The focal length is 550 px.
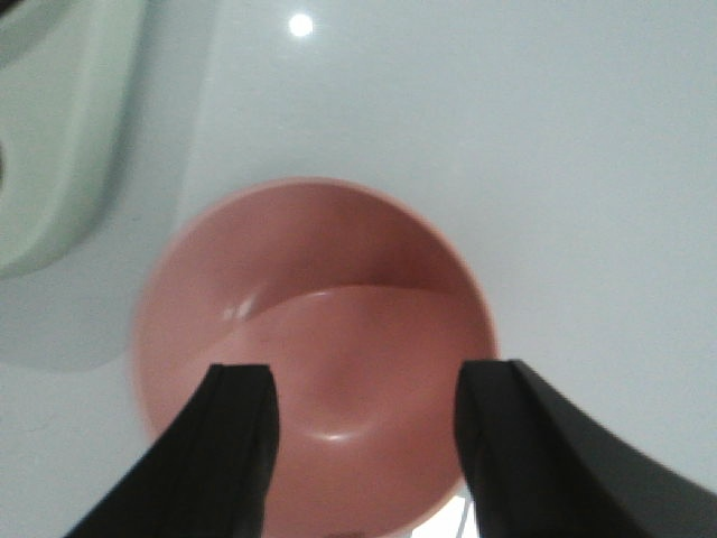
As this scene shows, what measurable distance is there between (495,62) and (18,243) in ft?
0.72

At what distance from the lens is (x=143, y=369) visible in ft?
0.66

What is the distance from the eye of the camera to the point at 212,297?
224 millimetres

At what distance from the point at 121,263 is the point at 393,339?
0.446ft

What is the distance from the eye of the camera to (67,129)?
8.37 inches

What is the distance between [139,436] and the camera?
259 mm

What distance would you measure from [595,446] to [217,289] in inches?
6.73

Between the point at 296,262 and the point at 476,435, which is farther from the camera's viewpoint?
the point at 296,262

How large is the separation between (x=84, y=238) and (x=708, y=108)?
0.990 feet

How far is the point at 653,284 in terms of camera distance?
0.25 metres

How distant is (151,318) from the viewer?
0.20 m

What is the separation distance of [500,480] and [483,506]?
0.036 feet

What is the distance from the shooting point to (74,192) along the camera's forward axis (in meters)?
0.22

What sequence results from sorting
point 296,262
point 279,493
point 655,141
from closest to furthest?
1. point 279,493
2. point 296,262
3. point 655,141

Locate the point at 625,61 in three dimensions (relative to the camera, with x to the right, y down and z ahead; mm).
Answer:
(128, -92, 263)

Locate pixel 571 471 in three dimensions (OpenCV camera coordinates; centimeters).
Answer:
(3.1, 3.1, 7.9)

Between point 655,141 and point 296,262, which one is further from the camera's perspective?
point 655,141

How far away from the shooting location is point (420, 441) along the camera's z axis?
22.5 centimetres

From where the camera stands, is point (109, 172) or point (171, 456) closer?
point (171, 456)

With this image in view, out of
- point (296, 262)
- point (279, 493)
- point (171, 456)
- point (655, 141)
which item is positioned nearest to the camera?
point (171, 456)

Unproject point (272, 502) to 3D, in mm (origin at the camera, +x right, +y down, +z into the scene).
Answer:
(-31, 92, 206)

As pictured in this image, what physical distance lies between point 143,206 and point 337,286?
0.10 metres

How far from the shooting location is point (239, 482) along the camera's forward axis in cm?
7.9
